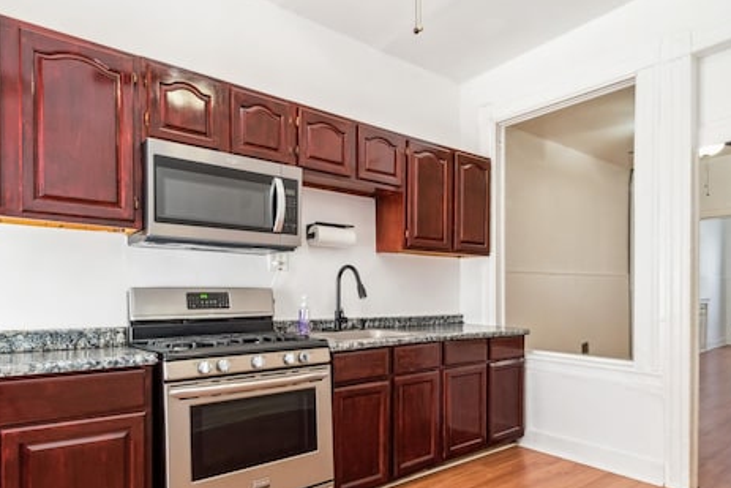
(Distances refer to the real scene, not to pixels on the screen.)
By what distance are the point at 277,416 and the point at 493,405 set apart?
1.69 m

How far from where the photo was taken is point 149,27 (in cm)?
263

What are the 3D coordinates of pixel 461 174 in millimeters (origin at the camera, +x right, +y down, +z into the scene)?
(680, -482, 3564)

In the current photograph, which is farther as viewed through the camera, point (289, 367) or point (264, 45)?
point (264, 45)

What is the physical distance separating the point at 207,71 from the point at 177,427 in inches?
75.5

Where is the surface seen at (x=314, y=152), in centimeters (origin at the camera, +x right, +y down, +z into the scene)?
(-28, -50, 280)

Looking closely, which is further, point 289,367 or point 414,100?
point 414,100

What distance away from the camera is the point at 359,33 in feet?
11.3

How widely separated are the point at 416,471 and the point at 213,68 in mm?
2554

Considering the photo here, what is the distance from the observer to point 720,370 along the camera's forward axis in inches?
270

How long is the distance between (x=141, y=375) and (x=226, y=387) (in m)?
0.33

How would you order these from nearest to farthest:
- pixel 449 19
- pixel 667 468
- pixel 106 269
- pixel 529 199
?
pixel 106 269, pixel 667 468, pixel 449 19, pixel 529 199

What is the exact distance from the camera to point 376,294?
3.47 metres

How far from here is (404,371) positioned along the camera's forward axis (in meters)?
2.75

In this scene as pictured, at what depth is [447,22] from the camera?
10.9ft

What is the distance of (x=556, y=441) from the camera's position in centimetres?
338

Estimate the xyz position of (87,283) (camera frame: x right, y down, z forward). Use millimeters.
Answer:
(-1295, 187, 2290)

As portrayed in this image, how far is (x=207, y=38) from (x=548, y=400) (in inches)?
126

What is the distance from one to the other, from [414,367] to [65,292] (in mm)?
1804

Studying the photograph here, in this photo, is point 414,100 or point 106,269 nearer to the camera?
point 106,269

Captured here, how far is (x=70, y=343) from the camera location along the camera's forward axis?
2.18 m

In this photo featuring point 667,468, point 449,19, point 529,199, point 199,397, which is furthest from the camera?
point 529,199

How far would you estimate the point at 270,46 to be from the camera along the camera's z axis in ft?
10.2
